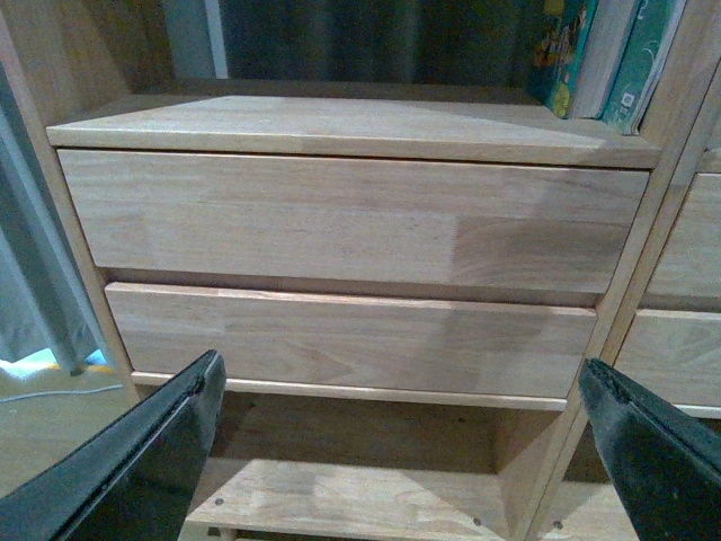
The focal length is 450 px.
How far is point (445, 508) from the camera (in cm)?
77.7
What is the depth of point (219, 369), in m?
0.099
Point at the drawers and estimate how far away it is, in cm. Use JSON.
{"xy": [339, 220], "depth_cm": 43.5}
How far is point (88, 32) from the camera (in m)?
0.471
